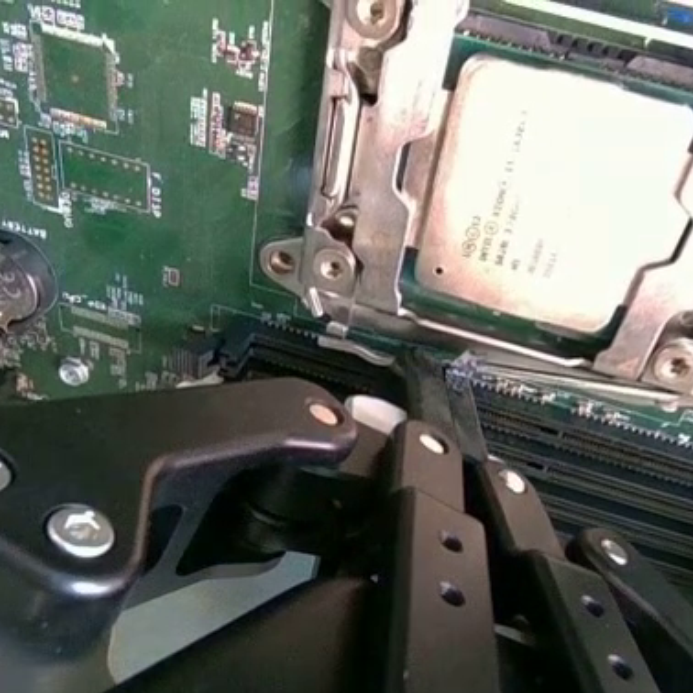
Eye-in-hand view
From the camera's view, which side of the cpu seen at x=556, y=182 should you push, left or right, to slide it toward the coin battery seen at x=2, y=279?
right

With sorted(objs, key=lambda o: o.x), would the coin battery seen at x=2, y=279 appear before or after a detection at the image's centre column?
before

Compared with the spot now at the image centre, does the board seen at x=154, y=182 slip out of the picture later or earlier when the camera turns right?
earlier

